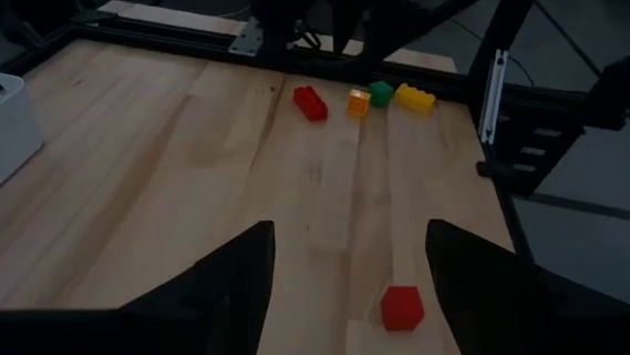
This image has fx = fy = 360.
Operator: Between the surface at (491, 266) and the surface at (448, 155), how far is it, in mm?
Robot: Just about 495 mm.
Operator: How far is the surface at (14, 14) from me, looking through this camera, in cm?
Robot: The depth is 218.1 cm.
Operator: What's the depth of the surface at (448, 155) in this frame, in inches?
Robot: 21.1 in.
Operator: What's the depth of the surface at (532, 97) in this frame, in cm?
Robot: I'd estimate 66.3 cm.
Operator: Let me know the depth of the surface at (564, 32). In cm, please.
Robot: About 337.9 cm.
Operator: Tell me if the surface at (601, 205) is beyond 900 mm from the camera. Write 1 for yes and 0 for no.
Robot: 1
